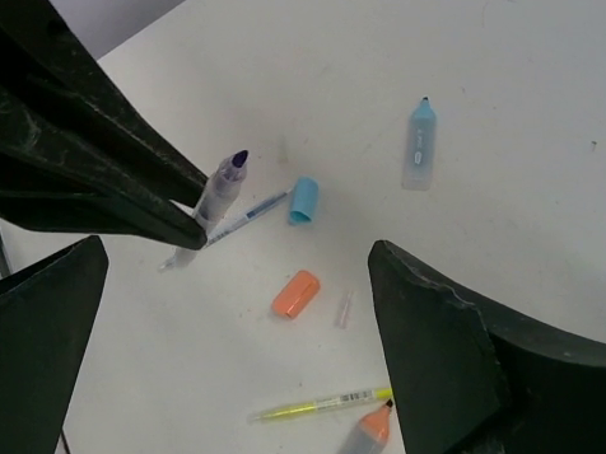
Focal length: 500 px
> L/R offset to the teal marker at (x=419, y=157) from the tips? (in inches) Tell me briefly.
Looks like 6.1 inches right.
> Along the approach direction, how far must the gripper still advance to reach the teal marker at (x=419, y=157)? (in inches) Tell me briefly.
The teal marker at (x=419, y=157) is 9.4 inches ahead.
